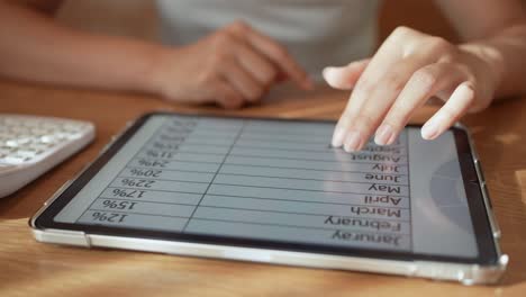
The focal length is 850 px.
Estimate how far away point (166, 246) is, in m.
0.454
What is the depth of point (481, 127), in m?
0.621
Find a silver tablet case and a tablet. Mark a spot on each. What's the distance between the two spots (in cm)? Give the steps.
Silver tablet case: at (289, 255), depth ~ 44.1 cm
Tablet: at (283, 197), depth ~ 49.1 cm
Gap across the image ~ 2.8 cm
Depth gap = 49.1 - 44.1 = 5.0 cm
Straight-line distance = sqrt(gap across the image**2 + depth gap**2) = sqrt(2.8**2 + 5.0**2) = 5.7 cm
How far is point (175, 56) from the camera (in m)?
0.735
